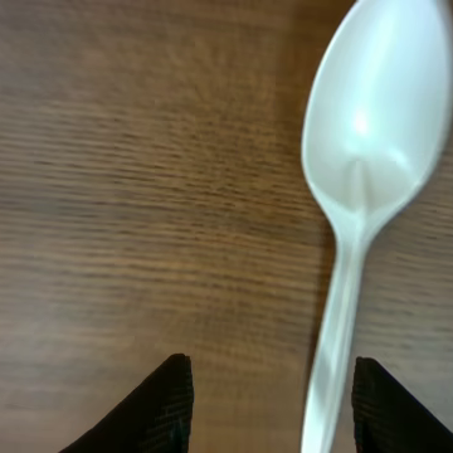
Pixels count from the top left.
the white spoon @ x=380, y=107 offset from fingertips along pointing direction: 3.4 centimeters
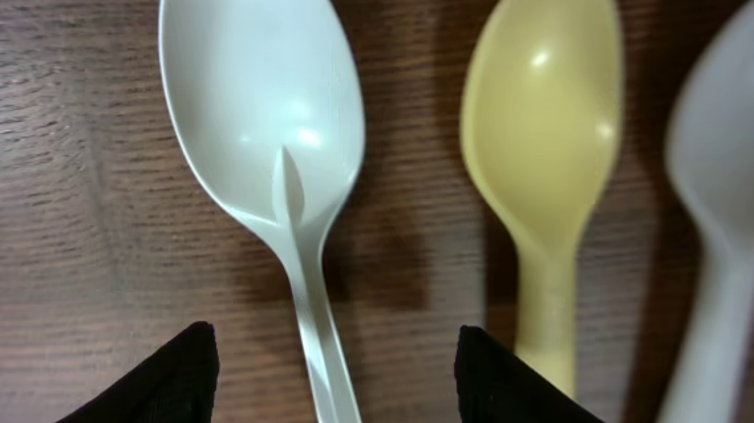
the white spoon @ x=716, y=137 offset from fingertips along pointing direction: 1.5 centimeters
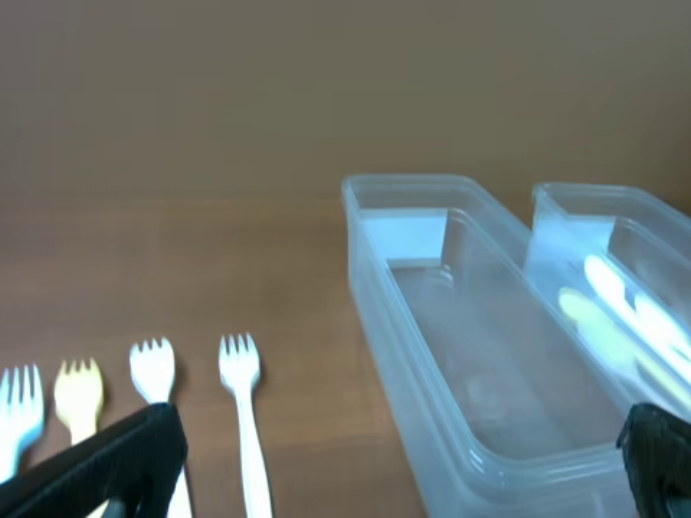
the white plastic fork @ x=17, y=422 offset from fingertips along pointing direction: 13.4 centimeters
